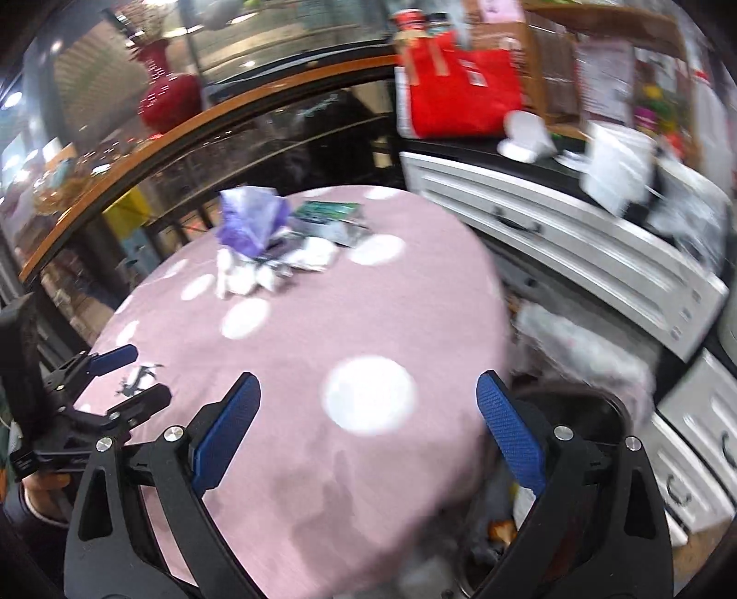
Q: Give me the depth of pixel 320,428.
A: 0.194 metres
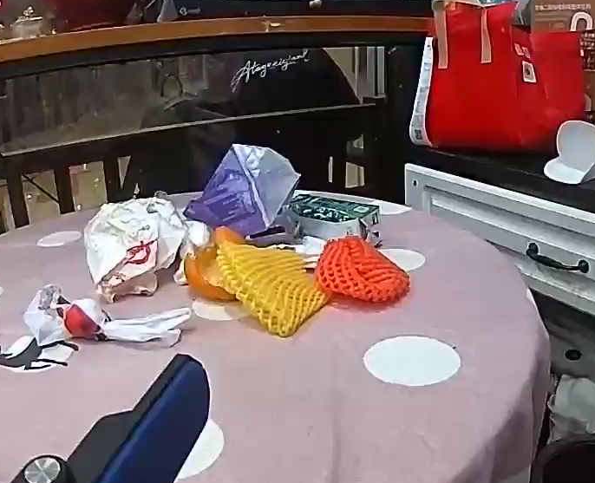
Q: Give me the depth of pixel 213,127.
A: 1.532 metres
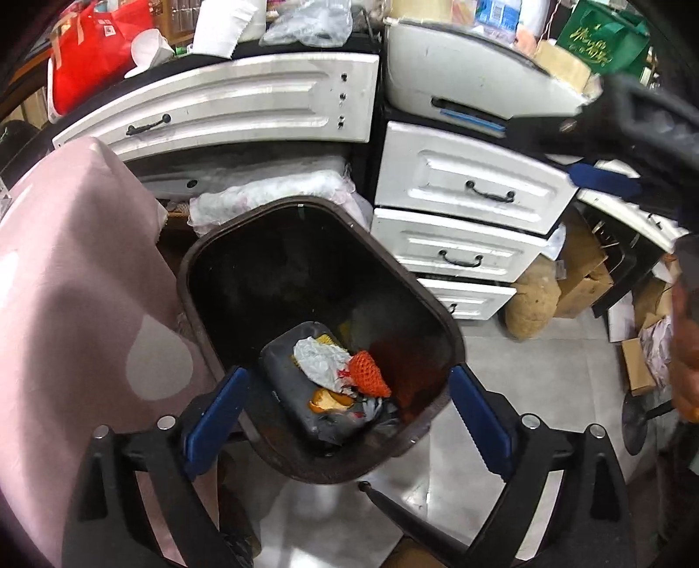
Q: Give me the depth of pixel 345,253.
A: 0.334 metres
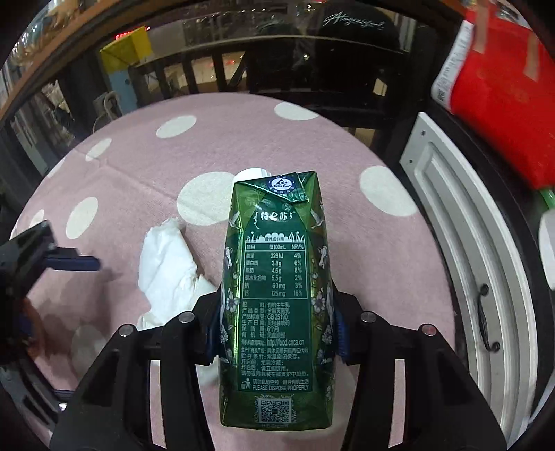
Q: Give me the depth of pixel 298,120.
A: 0.281 metres
